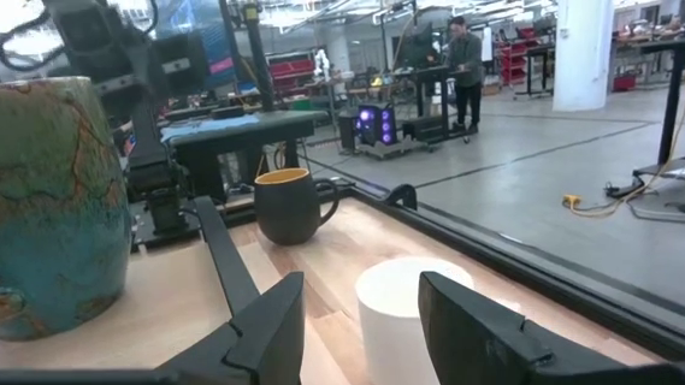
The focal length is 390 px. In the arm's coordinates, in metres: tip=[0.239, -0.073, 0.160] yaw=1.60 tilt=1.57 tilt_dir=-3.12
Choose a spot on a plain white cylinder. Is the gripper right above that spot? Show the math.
Plain white cylinder: pixel (401, 372)
Where the gripper would land: below the image
Gap right in the image ≈ 0.032 m
Gap up in the image ≈ 0.137 m
Image right, in the arm's axes = (cos(yaw), sin(yaw)) = (cos(1.60), sin(1.60)) = (-0.029, 1.000)
Image up, in the arm's axes = (-sin(yaw), cos(yaw)) = (-1.000, -0.029)
Move = gap right * image right + gap up * image up = 0.032 * (-0.029, 1.000) + 0.137 * (-1.000, -0.029) = (-0.138, 0.028) m
Goal = tip + move = (0.239, -0.073) + (-0.138, 0.028) = (0.101, -0.045) m
Length of the move = sqrt((-0.138)^2 + 0.028^2) = 0.141 m
Lined up (within 0.02 m)? 0.141 >= 0.02, so no
